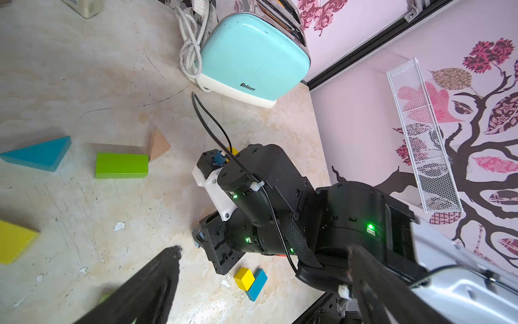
How far across, left or right, is the long green bar from the jaws? Use cm. Roughly is fine. Use signs: + is right.
=> -20
distance camera the long green bar
Use cm. Roughly is fine.
=> 25
